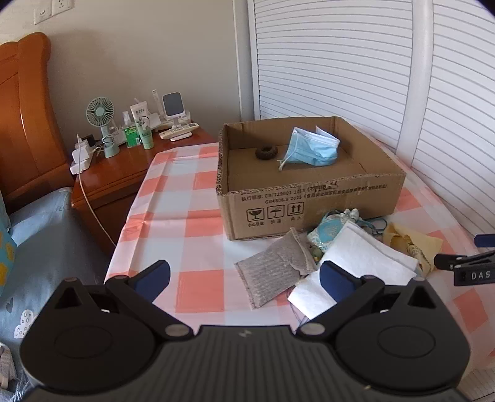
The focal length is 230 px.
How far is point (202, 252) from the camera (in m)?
0.295
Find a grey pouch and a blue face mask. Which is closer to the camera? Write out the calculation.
Grey pouch: at (275, 266), depth ≈ 24.0 cm
Blue face mask: at (312, 148), depth ≈ 39.3 cm
Comparison: 24.0 < 39.3
Closer to the camera: grey pouch
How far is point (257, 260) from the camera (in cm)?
25.6
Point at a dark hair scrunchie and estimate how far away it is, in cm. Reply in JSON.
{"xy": [266, 151], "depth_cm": 43.0}
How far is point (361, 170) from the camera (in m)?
0.374
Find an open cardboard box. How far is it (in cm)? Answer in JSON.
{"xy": [309, 198], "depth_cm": 26.6}
